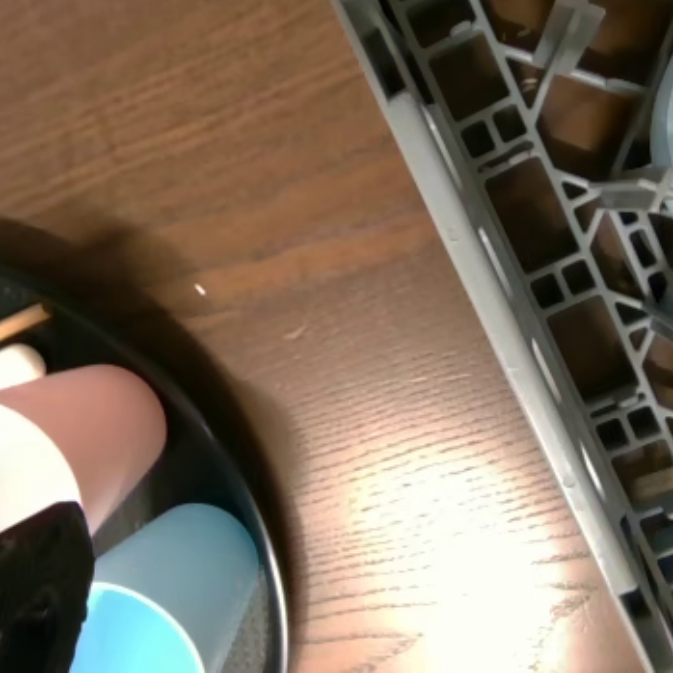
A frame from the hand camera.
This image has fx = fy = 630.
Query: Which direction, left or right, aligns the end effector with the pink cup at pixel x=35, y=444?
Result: Left.
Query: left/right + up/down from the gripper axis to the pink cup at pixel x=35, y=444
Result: Left 13.5 centimetres, then down 6.3 centimetres.
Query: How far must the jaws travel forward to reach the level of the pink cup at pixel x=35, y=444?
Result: Approximately 11.5 centimetres.
